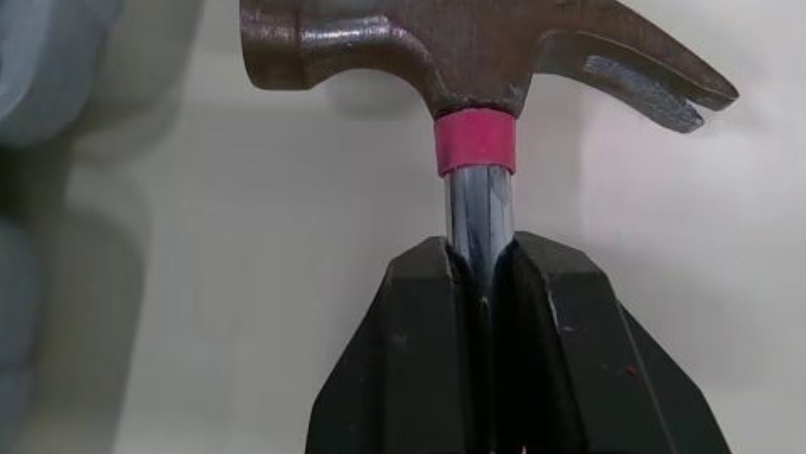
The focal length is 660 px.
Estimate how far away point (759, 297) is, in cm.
11.3
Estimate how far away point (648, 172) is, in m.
0.12
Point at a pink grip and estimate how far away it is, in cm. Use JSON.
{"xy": [471, 135], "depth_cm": 9.5}
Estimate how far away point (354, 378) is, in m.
0.07
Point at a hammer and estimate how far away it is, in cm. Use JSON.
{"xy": [462, 26], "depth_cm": 10.0}
